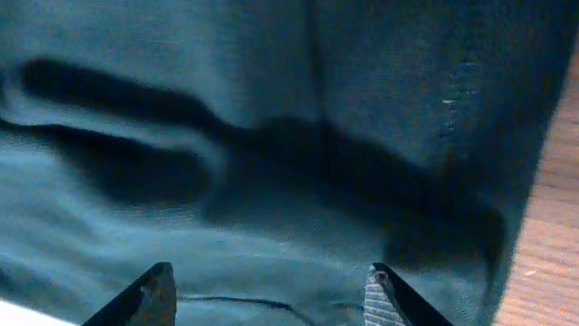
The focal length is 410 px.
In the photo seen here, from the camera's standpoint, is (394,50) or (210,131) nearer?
(394,50)

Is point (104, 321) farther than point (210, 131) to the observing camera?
No

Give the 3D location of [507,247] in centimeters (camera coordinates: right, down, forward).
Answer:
(5.6, 2.2, 11.0)

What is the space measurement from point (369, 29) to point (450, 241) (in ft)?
0.20

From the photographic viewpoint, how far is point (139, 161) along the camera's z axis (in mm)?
134

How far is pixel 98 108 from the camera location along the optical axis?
12.3 centimetres

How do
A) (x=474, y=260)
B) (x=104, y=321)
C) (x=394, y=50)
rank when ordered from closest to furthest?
(x=104, y=321)
(x=394, y=50)
(x=474, y=260)

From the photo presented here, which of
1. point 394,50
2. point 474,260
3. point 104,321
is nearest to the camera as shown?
point 104,321

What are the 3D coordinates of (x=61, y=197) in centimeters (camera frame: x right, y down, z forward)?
(-9.0, 1.3, 15.8)

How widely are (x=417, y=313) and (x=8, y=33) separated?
0.13 m

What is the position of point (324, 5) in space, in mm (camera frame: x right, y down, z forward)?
(7, -33, 85)

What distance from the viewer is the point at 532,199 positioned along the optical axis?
3.89 inches

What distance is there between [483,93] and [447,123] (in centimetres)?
1.0

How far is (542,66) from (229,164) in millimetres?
81

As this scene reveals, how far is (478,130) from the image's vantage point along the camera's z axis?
9.1 centimetres

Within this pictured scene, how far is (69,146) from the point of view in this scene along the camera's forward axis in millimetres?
136

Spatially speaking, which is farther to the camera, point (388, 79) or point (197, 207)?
point (197, 207)

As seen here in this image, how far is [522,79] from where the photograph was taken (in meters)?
0.08

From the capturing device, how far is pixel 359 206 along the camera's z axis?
115mm

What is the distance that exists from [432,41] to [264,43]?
37 millimetres

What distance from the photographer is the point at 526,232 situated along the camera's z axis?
0.344 ft

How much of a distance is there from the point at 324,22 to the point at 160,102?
0.182 ft

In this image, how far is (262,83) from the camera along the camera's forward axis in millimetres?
102
